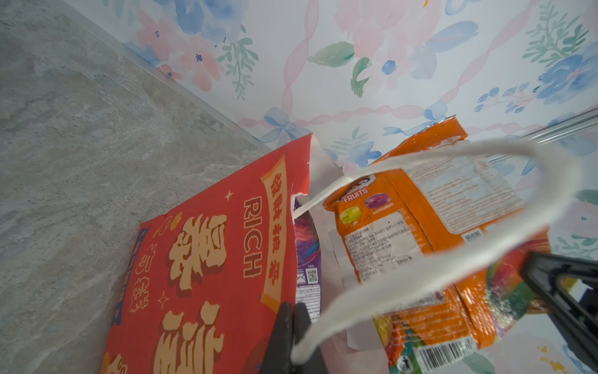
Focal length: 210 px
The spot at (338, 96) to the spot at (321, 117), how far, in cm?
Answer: 6.5 cm
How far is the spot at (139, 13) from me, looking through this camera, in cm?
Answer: 34.0 cm
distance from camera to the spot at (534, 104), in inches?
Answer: 22.4 in
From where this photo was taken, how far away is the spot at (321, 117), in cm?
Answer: 54.9 cm
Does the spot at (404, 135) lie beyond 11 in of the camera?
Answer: yes
